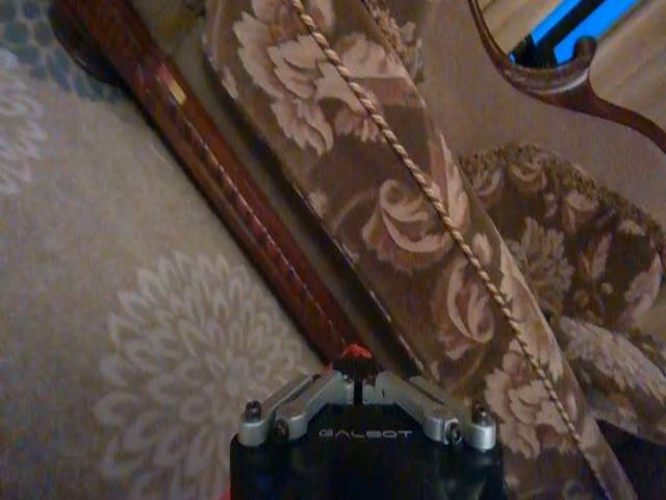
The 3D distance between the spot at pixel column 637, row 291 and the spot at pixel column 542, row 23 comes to 109 centimeters.
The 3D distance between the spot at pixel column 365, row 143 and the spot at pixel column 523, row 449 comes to 54 centimeters.
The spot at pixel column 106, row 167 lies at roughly 61 centimeters from the camera.
